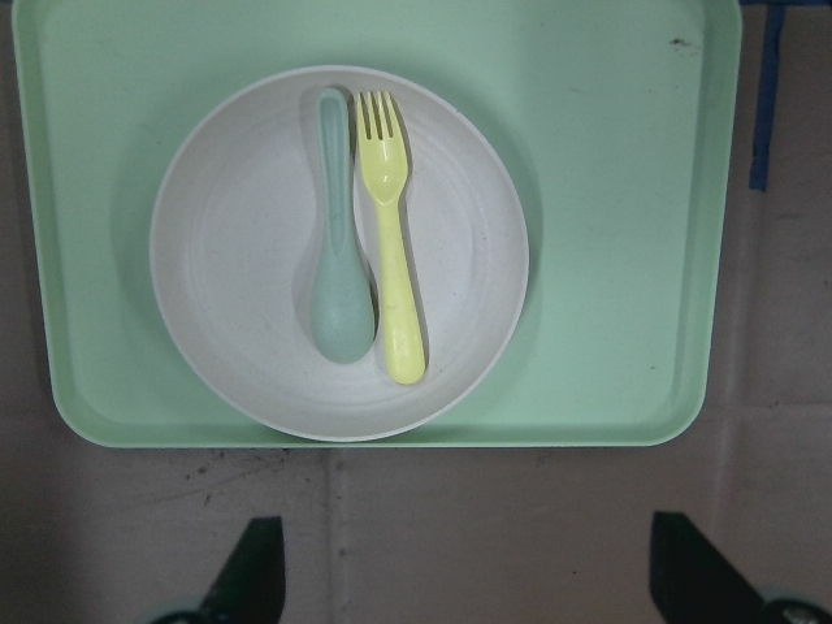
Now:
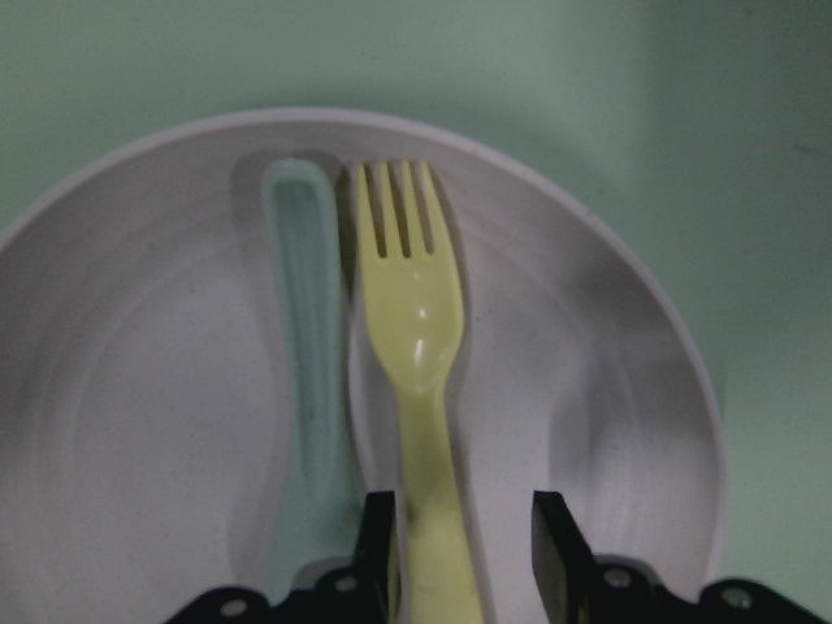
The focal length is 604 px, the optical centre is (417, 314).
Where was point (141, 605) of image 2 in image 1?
[248, 320]
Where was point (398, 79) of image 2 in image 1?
[375, 55]
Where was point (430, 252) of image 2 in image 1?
[391, 137]
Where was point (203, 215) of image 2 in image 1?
[285, 117]
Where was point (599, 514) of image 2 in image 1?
[479, 276]
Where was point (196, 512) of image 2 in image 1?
[277, 270]
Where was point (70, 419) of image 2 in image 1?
[220, 218]
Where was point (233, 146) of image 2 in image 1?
[301, 83]
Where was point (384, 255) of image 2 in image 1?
[369, 138]
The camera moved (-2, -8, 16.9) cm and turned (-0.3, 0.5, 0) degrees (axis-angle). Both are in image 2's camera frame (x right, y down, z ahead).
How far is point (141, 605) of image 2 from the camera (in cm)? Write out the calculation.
Same point in image 1: (248, 320)
Lens distortion: small
Without the rotation = (248, 320) rotated by (0.3, -0.5, 0) degrees = (242, 317)
Parallax in y = 317 − 605 = -288 px
Pixels from centre = 317 − 314 = 3 px
Depth = (focal length × move down − pixels from centre × move ahead) / parallax = (604 × (-8) − 3 × 16.9) / (-288) = (-4832 − 50.7) / (-288) = -4882.7 / (-288) = 17.0 cm
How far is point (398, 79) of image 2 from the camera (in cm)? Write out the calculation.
Same point in image 1: (375, 55)
Lens distortion: small
Without the rotation = (375, 55) rotated by (0.3, -0.5, 0) degrees = (370, 51)
Parallax in x = 370 − 398 = -28 px
Pixels from centre = 370 − 417 = -47 px
Depth = (focal length × move right − pixels from centre × move ahead) / parallax = (604 × (-2) − (-47) × 16.9) / (-28) = (-1208 − (-794.3)) / (-28) = -413.7 / (-28) = 14.8 cm
